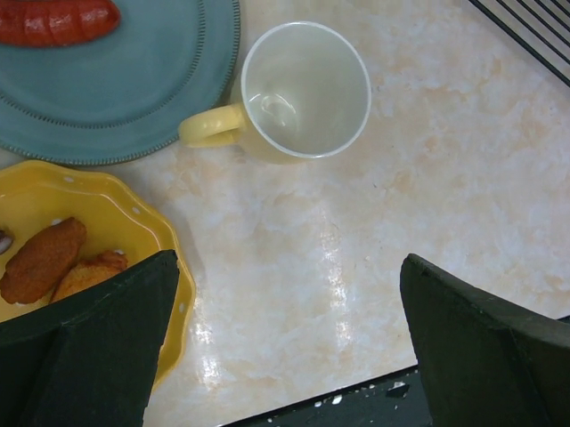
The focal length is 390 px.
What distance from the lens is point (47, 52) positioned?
0.874 feet

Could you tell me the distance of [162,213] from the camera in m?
0.301

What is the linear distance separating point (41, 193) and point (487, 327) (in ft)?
0.937

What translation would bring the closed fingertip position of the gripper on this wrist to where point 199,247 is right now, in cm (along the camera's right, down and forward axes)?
(-6.9, 0.8, 16.1)

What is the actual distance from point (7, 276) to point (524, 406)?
0.289 m

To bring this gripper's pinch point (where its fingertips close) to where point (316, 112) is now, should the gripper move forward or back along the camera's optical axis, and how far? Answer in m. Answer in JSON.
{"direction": "forward", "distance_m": 0.145}

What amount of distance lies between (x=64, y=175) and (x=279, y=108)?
17.0 cm

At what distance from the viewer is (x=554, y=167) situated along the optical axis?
0.413m

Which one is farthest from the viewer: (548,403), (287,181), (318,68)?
(287,181)

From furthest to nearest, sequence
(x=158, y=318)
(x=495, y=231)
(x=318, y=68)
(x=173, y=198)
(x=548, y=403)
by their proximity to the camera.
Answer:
1. (x=495, y=231)
2. (x=173, y=198)
3. (x=318, y=68)
4. (x=158, y=318)
5. (x=548, y=403)

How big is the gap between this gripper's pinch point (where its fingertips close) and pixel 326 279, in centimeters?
20.0

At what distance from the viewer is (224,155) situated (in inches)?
12.35

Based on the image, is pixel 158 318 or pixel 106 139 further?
pixel 106 139

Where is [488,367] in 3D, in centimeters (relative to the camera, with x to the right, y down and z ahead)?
(4.4, 3.3, 8.2)

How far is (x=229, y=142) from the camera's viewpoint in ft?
0.893

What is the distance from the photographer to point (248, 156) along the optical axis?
1.046ft

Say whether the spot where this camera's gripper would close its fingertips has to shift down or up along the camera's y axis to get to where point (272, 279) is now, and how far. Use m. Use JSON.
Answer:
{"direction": "down", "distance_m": 0.037}

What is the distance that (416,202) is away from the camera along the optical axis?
14.38 inches

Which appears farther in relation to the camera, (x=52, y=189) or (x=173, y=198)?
(x=173, y=198)

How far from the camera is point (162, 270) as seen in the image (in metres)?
0.134

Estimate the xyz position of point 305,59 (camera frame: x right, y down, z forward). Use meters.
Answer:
(0.014, -0.103, 0.255)

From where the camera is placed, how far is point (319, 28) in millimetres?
225

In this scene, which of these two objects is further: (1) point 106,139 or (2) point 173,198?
(2) point 173,198

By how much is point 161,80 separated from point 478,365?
0.279m

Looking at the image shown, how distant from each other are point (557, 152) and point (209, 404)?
1.424 feet

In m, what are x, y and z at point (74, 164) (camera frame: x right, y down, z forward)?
(-0.145, -0.034, 0.263)

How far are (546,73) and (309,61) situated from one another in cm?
30.7
